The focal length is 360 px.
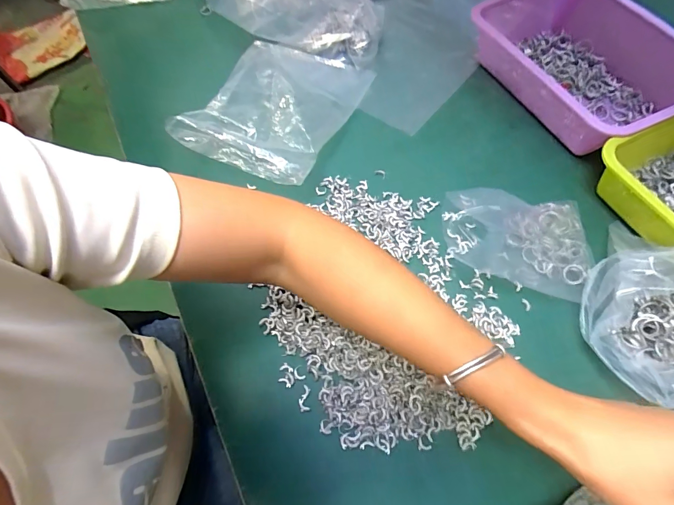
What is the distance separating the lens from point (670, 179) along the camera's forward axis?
1.545ft

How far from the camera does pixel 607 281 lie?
0.36m

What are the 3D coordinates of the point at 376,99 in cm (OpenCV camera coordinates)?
(6.4, -24.7, 59.1)

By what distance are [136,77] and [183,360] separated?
2.116ft

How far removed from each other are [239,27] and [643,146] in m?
0.61

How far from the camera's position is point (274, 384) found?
38.3 centimetres

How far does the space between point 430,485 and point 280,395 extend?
166 millimetres

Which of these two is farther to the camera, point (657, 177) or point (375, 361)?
point (657, 177)

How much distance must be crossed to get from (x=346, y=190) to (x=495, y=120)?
267 millimetres

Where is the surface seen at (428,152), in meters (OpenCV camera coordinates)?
(0.130, -0.143, 0.520)

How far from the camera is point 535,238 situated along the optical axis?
0.45 metres

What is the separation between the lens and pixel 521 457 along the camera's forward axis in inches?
13.62

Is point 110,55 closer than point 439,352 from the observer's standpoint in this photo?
No

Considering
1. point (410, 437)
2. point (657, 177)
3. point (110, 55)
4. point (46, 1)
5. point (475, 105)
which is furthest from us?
point (46, 1)

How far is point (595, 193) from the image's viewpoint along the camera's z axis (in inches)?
19.08

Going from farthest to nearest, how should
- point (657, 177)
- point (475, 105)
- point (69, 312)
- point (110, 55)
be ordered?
point (110, 55) → point (475, 105) → point (657, 177) → point (69, 312)

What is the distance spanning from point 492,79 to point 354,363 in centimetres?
50.4

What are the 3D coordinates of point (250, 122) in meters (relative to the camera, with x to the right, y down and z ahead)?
(-0.118, -0.178, 0.498)

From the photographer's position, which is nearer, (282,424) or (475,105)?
(282,424)

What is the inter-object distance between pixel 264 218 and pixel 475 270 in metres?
0.29

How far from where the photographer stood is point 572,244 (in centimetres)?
42.9

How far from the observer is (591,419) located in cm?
20.6

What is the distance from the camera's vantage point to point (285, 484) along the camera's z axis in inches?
13.59
